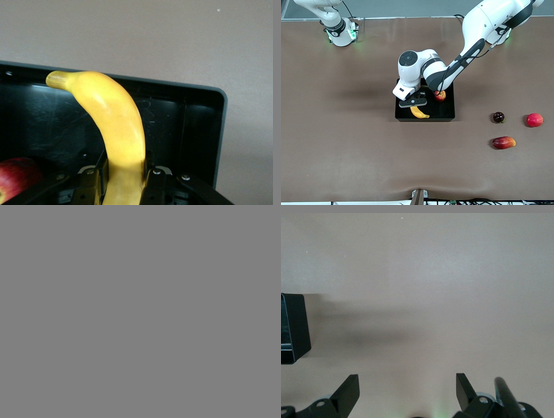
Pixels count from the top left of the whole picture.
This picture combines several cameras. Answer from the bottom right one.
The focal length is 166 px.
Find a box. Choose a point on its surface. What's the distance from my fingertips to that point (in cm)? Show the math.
Where the fingertips would meet: at (407, 376), depth ≈ 16.4 cm
Box: at (296, 328), depth ≈ 55.3 cm
Forward = object depth - fingertip depth = 55.3 - 16.4 = 38.9 cm
Right of the fingertips ≈ -40.2 cm
Down from the fingertips ≈ -1.8 cm
Distance = √(forward² + right² + down²) = √(38.9² + (-40.2)² + (-1.8)²) = 56.0 cm
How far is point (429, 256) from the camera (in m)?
0.580
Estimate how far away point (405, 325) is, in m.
0.627
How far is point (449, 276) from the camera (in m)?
0.591
